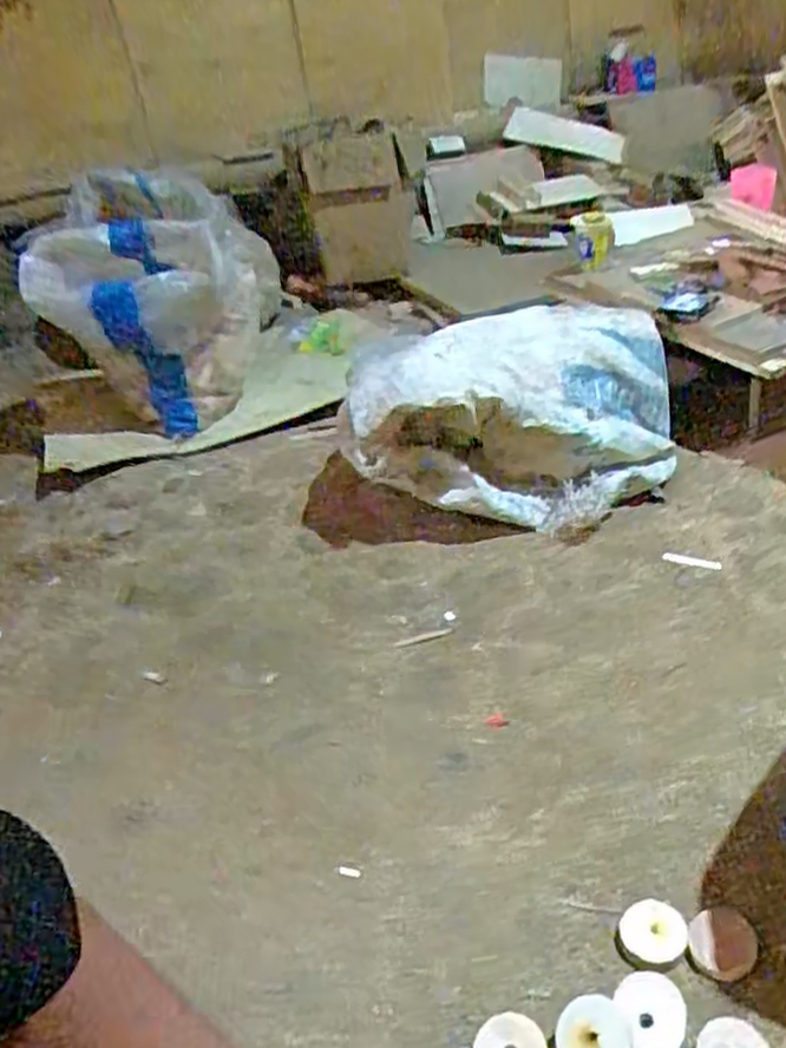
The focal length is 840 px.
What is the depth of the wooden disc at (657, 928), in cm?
65.4
